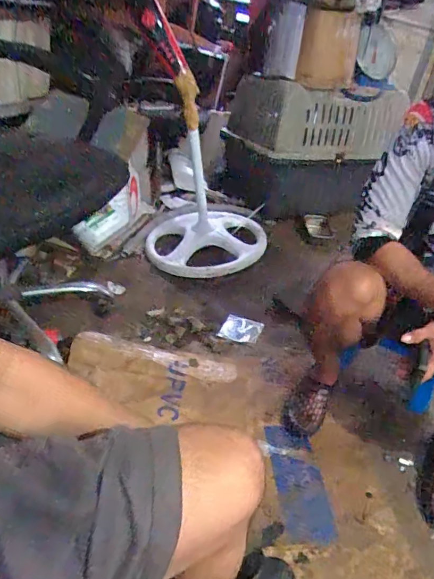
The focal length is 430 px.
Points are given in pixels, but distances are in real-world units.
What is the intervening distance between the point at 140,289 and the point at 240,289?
340mm

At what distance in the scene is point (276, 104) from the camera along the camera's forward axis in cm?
175.3

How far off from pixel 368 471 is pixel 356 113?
1503mm

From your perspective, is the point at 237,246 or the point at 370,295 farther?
the point at 237,246

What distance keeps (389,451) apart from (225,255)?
2.655ft

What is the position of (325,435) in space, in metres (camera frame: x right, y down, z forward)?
(0.273, 0.365, 1.067)

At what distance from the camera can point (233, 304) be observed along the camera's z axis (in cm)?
143.1

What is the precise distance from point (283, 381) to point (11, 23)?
1.314 meters

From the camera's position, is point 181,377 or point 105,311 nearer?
point 181,377

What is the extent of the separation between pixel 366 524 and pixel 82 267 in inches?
44.55

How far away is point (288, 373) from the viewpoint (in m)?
1.223

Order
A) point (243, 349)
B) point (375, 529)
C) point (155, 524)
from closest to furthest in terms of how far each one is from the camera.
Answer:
point (155, 524) → point (375, 529) → point (243, 349)

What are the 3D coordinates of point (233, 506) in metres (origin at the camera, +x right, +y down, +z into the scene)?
(0.016, 0.213, 0.419)

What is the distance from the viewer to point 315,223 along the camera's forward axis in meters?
1.841

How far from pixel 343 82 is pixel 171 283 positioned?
0.962 m

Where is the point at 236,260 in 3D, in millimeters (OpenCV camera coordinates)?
(70, -102, 1508)

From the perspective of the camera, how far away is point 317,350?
127.4cm

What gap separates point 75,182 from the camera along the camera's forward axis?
126.1 cm

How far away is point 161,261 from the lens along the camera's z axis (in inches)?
61.48

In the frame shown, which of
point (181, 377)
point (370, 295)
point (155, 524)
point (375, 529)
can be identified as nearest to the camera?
point (155, 524)

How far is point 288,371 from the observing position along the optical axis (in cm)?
123.1

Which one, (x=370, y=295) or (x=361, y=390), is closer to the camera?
(x=370, y=295)

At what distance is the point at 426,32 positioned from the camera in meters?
2.192
